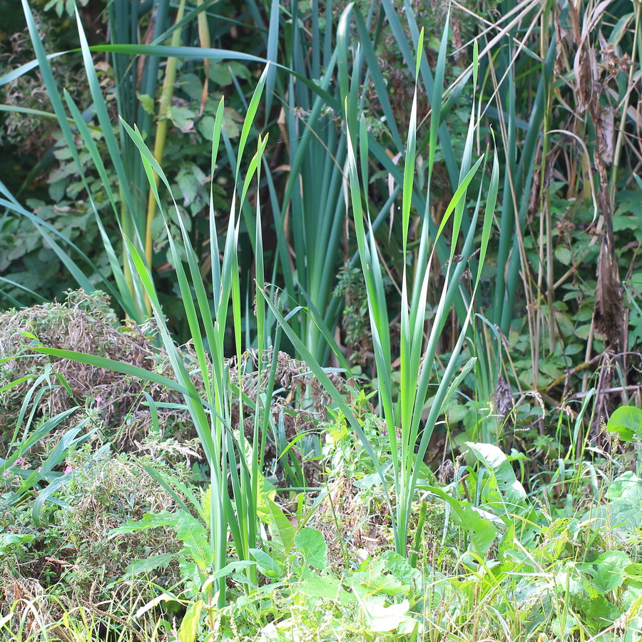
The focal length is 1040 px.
camera to the broad green leaf at (x=470, y=523) distance pls
(Unit: m) Answer in JSON. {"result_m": 2.70}
Which sits closer to the camera, the spot at pixel (x=10, y=339) or the spot at pixel (x=307, y=540), in this frame? Answer in JSON. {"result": "spot at pixel (x=307, y=540)"}
Measure the straight-line distance from the broad green leaf at (x=470, y=523) to the spot at pixel (x=630, y=482). (Unit: m) Answer in JSON. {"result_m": 0.59}
